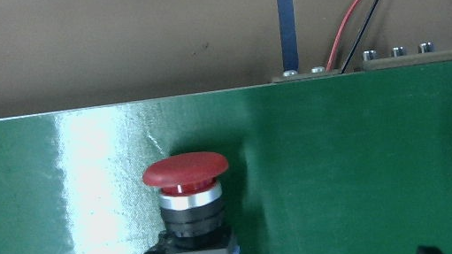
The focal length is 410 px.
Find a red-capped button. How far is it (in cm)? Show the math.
Pixel: (188, 173)
Endpoints: (146, 184), (227, 163)
Size in the image = √((227 − 146)² + (184 − 163)²) = 84 px
Real size ≈ 3.9 cm
Distance from the camera = focal length × real size / size in the image = 410 × 3.9 / 84 = 19.0 cm
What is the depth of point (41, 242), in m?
0.21
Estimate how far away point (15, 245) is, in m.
0.21
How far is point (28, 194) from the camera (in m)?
0.21
